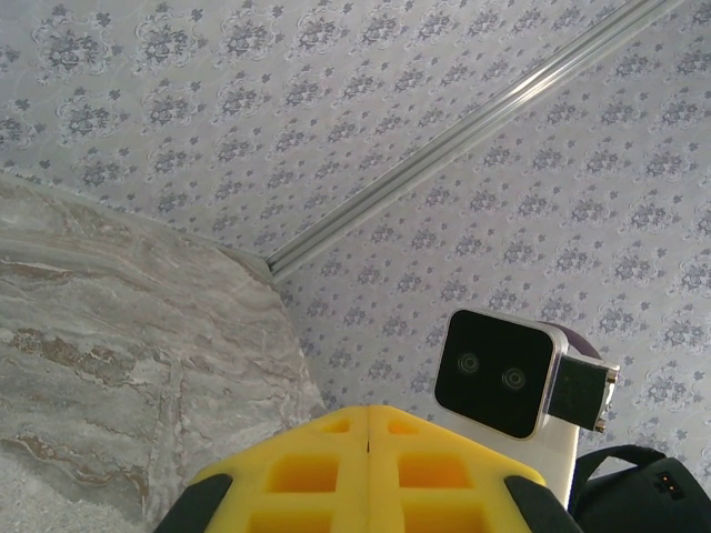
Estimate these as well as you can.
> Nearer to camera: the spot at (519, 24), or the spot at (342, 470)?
the spot at (342, 470)
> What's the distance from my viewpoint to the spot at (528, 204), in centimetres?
76.6 cm
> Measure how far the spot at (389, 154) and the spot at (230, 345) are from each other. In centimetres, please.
44.0 cm
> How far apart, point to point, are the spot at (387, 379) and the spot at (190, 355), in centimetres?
37.6 cm
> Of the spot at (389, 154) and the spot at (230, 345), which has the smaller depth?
the spot at (230, 345)
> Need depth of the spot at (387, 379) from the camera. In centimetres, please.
81.1 cm
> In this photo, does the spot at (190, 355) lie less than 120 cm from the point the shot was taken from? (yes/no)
yes
